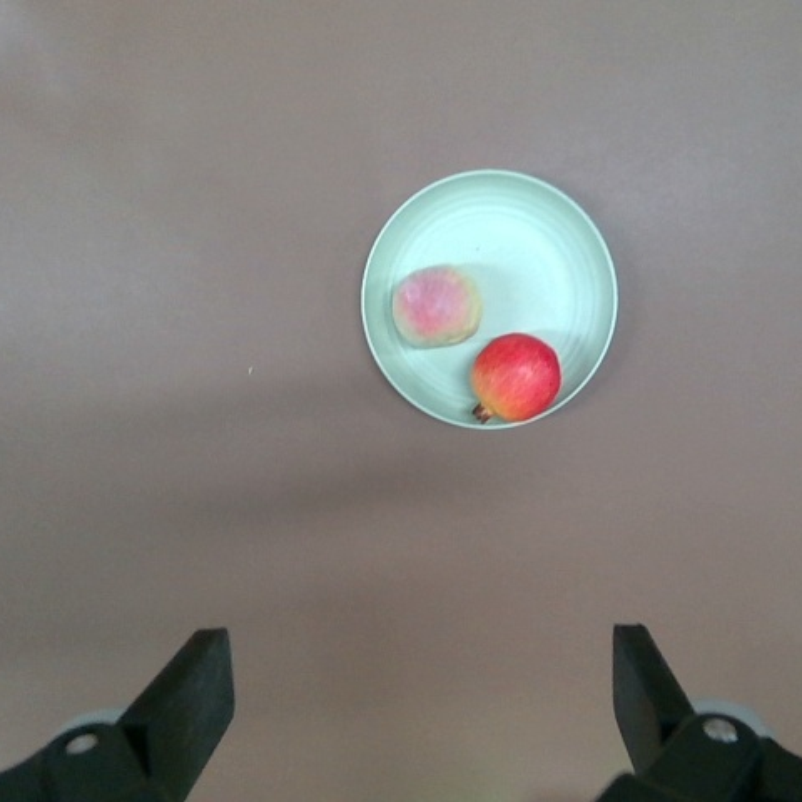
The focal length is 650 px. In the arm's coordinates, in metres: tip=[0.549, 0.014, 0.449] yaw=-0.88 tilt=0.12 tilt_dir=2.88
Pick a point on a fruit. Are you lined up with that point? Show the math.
Fruit: pixel (515, 376)
Spot straight below the gripper: (492, 390)
Offset right in the picture ≈ 0.019 m
Offset up in the picture ≈ 0.012 m
Picture right, in the arm's axes = (cos(yaw), sin(yaw)) = (cos(-0.88), sin(-0.88)) = (0.637, -0.771)
Picture up, in the arm's axes = (-sin(yaw), cos(yaw)) = (0.771, 0.637)
Move = offset right × picture right + offset up × picture up = 0.019 × (0.637, -0.771) + 0.012 × (0.771, 0.637) = (0.021, -0.007) m
New position = tip + move = (0.549, 0.014) + (0.021, -0.007) = (0.570, 0.007) m
Length of the move = √(0.021² + (-0.007)²) = 0.022 m
Lined up (within 0.02 m)? 0.022 ≥ 0.02, so no
